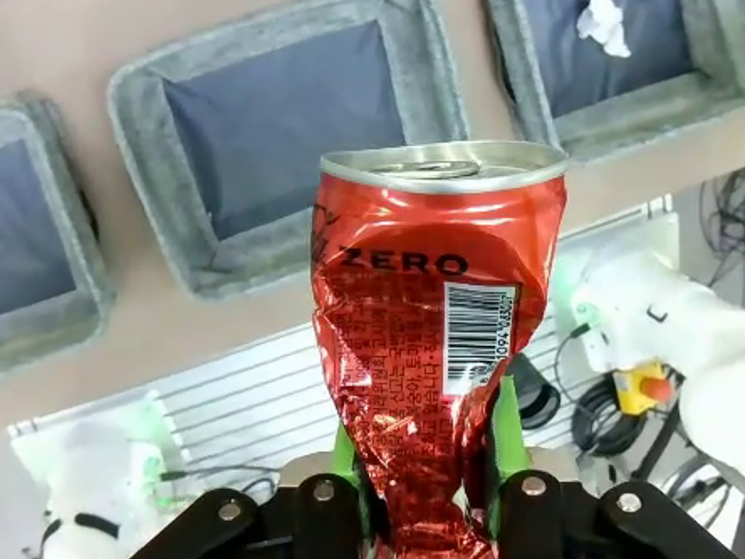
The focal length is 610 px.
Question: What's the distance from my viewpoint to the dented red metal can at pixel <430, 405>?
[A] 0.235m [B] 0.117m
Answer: B

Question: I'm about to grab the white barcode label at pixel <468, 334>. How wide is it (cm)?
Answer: 1.3cm

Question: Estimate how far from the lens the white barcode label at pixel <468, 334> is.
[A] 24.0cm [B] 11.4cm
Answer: B

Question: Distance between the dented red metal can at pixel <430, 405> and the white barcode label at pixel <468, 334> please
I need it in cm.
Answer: 1.6cm

